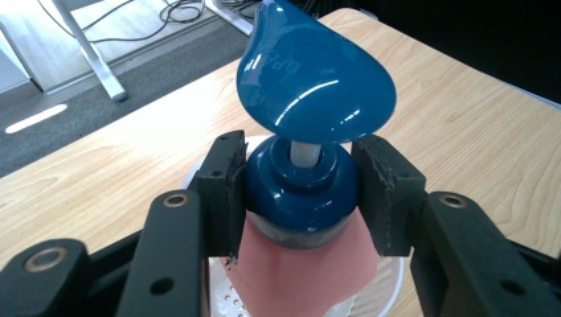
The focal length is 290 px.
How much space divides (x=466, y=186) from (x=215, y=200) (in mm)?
298

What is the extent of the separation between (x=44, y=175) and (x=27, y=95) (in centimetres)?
145.0

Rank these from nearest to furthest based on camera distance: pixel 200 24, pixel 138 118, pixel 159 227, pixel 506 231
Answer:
pixel 159 227, pixel 506 231, pixel 138 118, pixel 200 24

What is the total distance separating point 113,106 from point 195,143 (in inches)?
47.24

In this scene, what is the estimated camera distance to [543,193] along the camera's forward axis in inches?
11.18

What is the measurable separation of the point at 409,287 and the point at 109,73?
1.58 meters

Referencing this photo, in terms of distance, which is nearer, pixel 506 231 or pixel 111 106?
pixel 506 231

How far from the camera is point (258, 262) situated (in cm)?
9.2

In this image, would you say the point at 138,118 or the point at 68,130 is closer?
the point at 138,118

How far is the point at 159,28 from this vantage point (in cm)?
166.3

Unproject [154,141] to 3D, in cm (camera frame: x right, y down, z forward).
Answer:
(-14.9, -2.0, 33.7)

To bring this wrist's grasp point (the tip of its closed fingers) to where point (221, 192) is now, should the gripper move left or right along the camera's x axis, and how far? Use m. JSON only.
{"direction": "left", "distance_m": 0.025}

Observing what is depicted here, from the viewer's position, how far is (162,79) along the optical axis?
1.40 metres

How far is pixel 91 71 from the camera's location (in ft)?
4.77

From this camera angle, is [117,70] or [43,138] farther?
[117,70]

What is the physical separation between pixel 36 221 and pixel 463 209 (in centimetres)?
36.2

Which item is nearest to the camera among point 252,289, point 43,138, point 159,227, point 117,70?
point 159,227

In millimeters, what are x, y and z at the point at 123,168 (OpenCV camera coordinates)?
(-174, 11, 316)

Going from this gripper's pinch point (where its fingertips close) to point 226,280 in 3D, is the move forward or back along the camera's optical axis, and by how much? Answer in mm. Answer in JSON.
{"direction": "forward", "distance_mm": 129}

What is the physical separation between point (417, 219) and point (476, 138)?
31.5 centimetres

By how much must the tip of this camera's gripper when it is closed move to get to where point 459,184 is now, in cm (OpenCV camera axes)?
(17.3, 2.4, 18.0)

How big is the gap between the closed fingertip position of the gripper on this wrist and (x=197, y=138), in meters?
0.25

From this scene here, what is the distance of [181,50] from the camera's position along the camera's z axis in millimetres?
1533

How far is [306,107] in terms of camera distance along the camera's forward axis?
2.17 inches

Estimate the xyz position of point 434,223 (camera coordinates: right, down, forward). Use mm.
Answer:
(35, 15, 65)

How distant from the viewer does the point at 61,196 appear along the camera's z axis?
0.979 ft

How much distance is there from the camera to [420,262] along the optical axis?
7.1cm
